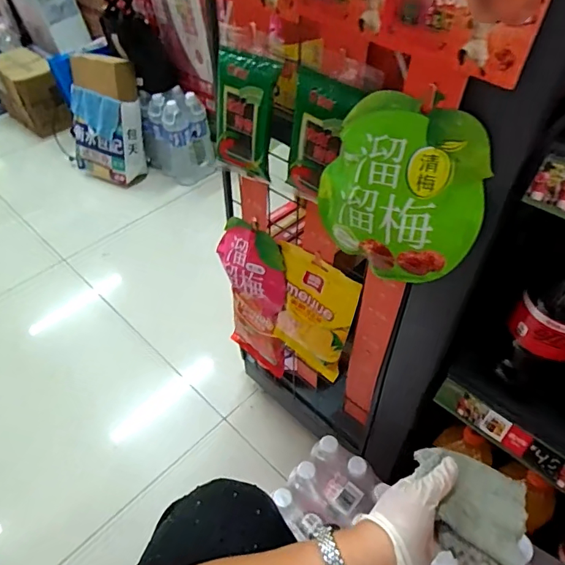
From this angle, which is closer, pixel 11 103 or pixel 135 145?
pixel 135 145

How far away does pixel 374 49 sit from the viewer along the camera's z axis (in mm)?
403

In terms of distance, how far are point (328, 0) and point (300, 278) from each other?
0.357m

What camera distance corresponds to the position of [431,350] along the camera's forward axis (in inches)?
21.95

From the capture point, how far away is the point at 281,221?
0.729 metres

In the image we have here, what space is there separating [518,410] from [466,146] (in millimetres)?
348

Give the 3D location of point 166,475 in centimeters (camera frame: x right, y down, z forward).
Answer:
(-25.2, 42.1, 99.3)

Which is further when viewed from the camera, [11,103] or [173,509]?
[11,103]

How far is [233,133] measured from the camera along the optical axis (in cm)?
53.8

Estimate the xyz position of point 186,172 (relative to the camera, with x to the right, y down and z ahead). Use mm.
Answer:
(-362, -415, 1719)

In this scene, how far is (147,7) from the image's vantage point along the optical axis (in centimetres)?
157.4

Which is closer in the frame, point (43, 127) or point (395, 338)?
point (395, 338)

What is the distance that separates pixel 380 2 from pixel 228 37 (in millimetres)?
209

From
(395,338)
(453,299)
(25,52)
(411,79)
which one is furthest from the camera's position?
(25,52)

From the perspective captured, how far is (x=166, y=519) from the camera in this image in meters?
0.477

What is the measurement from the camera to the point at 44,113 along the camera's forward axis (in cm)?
194.3

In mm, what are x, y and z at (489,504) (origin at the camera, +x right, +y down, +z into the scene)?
(195, 208, 428)

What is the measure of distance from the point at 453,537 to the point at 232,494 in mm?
215

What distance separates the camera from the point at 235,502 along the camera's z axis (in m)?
0.459

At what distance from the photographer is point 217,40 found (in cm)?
52.8

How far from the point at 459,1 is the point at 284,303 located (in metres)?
0.455

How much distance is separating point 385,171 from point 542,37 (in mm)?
150

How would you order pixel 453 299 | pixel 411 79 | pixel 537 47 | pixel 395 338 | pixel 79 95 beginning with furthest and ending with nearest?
pixel 79 95
pixel 395 338
pixel 453 299
pixel 411 79
pixel 537 47
